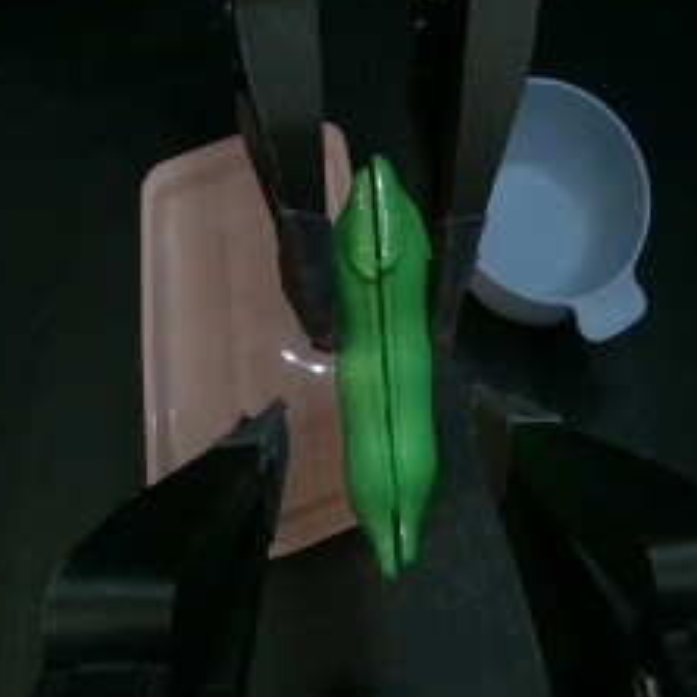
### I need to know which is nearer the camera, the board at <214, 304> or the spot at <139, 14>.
the board at <214, 304>

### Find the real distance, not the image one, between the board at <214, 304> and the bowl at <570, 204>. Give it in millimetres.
281 millimetres

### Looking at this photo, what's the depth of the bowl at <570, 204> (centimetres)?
37.2 centimetres

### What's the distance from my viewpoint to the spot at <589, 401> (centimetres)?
33.3 centimetres

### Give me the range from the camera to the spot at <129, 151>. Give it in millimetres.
455 millimetres

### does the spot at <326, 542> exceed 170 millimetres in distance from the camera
yes

